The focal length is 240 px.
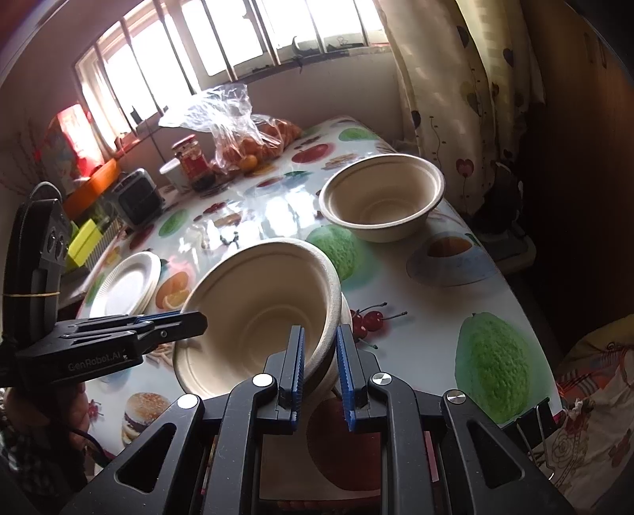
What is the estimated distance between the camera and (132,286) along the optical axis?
32.0cm

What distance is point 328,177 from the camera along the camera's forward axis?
1.248 ft

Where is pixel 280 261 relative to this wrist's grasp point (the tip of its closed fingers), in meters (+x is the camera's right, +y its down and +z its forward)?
(-0.029, -0.042, 0.054)

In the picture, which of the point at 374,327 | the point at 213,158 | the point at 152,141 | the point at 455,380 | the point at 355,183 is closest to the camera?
the point at 455,380

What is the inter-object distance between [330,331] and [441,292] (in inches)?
4.78

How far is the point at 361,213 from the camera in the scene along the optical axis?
0.280 meters

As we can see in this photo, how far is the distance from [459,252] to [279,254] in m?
0.170

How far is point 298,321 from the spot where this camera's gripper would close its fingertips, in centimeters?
5.7

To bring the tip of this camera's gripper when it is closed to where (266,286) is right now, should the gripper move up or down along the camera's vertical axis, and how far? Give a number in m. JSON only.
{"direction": "up", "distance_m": 0.023}

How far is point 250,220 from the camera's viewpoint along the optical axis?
35.8 centimetres

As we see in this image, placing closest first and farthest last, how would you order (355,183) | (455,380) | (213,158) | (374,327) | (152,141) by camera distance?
(455,380) → (374,327) → (355,183) → (213,158) → (152,141)

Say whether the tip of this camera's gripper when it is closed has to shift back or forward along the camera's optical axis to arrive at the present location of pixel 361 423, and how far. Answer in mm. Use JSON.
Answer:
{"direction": "back", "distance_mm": 64}

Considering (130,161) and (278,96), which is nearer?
(278,96)

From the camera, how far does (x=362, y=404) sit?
0.073 m

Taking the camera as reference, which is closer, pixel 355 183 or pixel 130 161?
pixel 355 183

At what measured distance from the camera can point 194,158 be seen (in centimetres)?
46.7

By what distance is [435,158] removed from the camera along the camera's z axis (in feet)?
1.480

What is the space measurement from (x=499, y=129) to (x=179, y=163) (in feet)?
3.246

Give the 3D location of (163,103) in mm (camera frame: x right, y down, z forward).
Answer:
(-522, -565, 560)

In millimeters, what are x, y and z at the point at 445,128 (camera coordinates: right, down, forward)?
(274, -298, 401)

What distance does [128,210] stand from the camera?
457 mm

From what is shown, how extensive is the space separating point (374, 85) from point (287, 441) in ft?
2.730

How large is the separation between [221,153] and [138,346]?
1.737 ft

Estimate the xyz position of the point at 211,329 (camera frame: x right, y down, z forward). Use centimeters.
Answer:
(-8.5, 4.9, 17.9)

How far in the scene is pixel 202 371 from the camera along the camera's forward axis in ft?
0.490

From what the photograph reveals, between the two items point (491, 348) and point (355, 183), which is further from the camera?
point (355, 183)

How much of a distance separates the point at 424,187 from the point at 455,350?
0.171 metres
